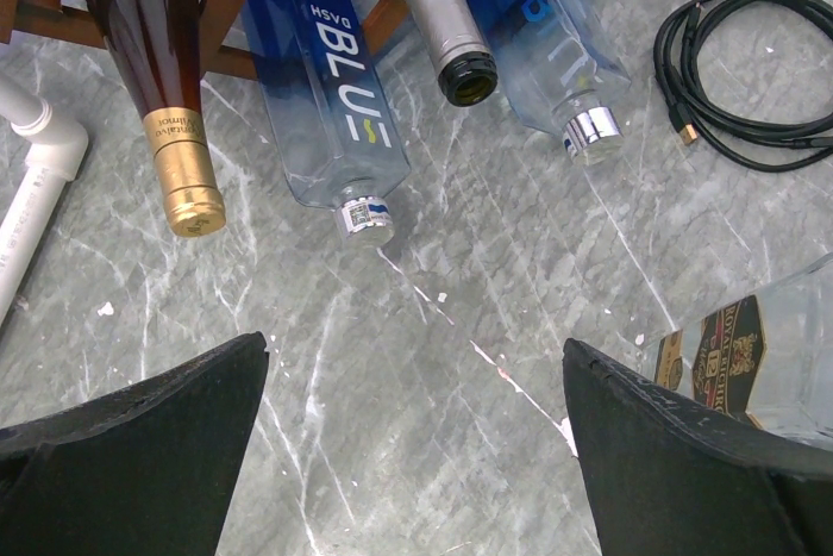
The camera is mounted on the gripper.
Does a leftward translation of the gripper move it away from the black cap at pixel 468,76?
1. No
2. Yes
2
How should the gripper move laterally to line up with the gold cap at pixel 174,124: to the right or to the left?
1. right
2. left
2
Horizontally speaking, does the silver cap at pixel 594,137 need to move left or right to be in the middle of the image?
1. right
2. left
2
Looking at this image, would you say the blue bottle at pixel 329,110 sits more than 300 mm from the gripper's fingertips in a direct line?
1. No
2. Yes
1
